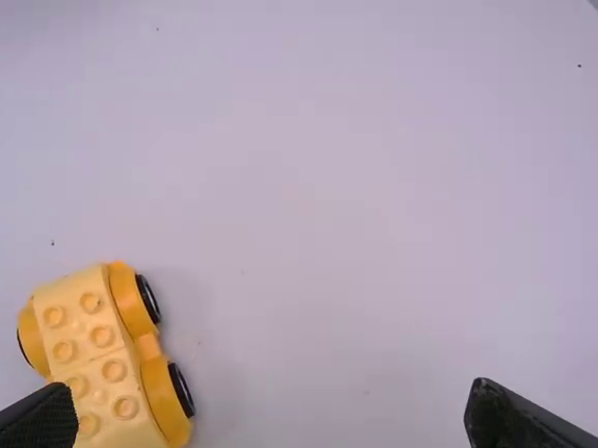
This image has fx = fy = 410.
Q1. With 40 mm more along my pointing direction, would I still be short of the yellow lego block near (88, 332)? Return a boolean.
A1. true

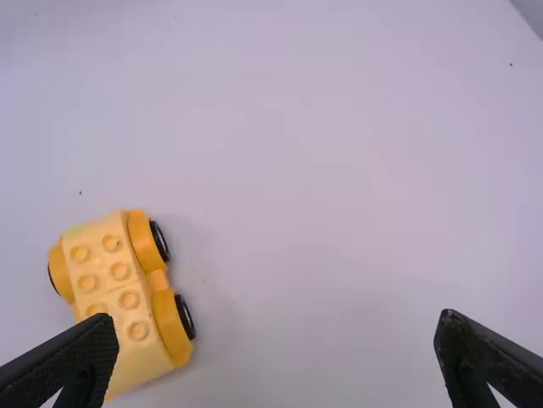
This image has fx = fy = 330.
Q2. With 38 mm more along my pointing direction, would I still be short of the yellow lego block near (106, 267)? Return a boolean.
A2. true

